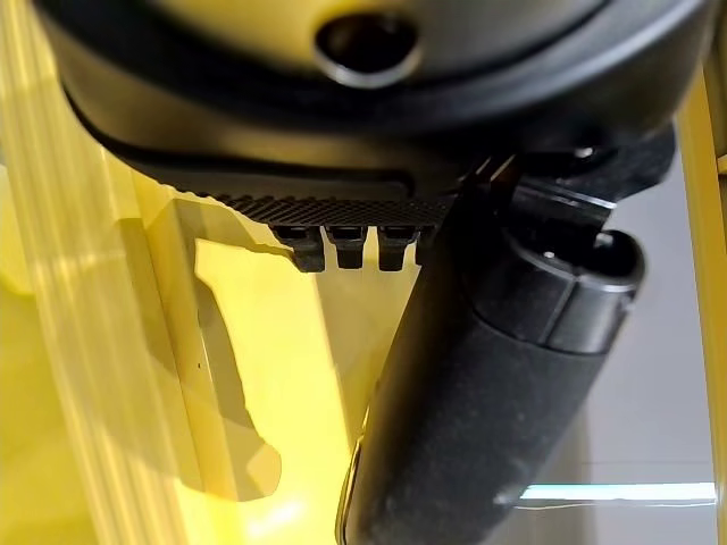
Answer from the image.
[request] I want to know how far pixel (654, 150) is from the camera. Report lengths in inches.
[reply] It's roughly 2.1 inches from the lens.
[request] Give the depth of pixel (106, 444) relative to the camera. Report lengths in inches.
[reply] Roughly 3.6 inches.
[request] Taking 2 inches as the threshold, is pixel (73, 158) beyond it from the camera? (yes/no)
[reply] Yes.
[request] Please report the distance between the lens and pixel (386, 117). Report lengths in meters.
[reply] 0.044 meters or so.
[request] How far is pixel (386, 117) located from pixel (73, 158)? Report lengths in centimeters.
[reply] Best guess: 8.9 centimeters.
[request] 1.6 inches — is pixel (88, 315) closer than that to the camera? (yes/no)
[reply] No.
